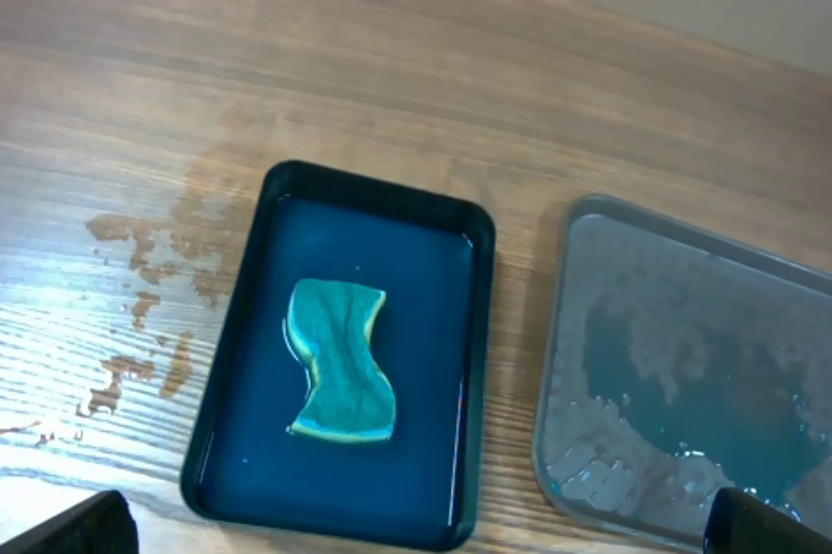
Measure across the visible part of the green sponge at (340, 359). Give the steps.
Physical size ≈ 11.3 cm
Edge pixels: (339, 282), (342, 441)
Size in the image = √((342 − 339)² + (441 − 282)²) = 159 px
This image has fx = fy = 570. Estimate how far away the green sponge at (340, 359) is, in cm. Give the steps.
Distance = focal length × physical size / size in the image = 570 × 11.3 / 159 = 40.5 cm
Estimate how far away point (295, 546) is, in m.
0.371
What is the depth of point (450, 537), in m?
0.391
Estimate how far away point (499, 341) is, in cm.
46.6
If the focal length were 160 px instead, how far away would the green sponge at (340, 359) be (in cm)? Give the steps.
Distance = focal length × physical size / size in the image = 160 × 11.3 / 159 = 11.4 cm
